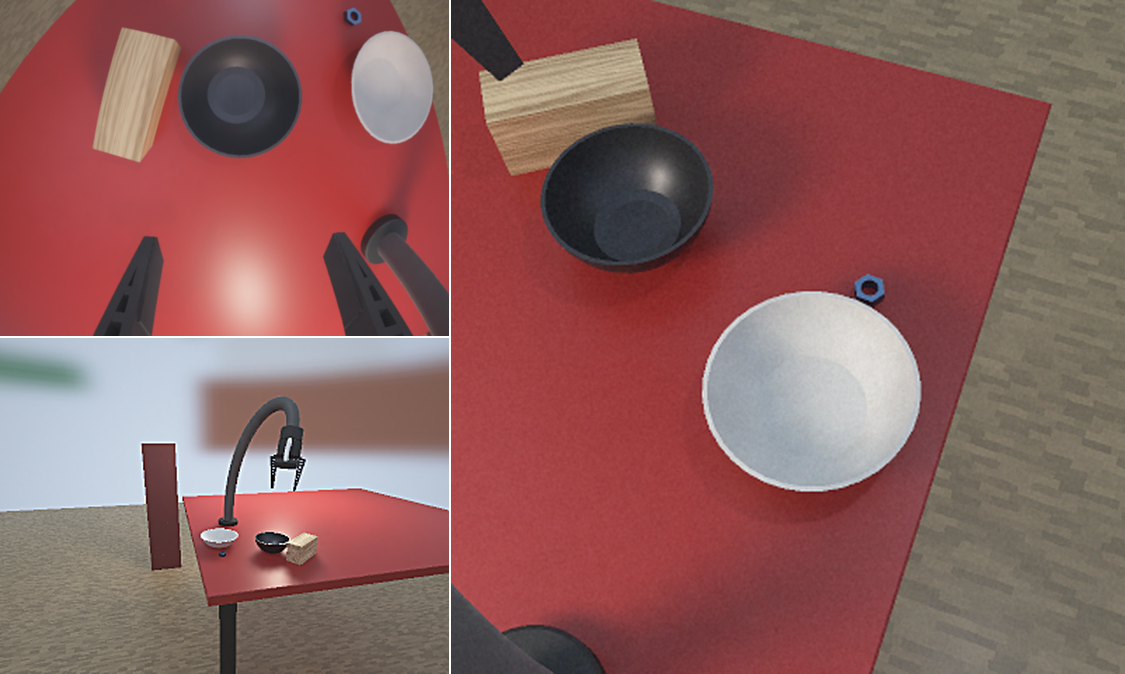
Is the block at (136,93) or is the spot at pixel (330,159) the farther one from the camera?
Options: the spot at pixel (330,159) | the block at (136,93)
the spot at pixel (330,159)
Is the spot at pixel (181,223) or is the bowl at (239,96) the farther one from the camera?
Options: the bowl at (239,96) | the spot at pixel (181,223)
the spot at pixel (181,223)
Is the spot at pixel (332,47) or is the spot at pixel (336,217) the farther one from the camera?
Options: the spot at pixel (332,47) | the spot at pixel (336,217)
the spot at pixel (336,217)
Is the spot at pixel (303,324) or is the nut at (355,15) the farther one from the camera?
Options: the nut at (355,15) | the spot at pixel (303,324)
the spot at pixel (303,324)
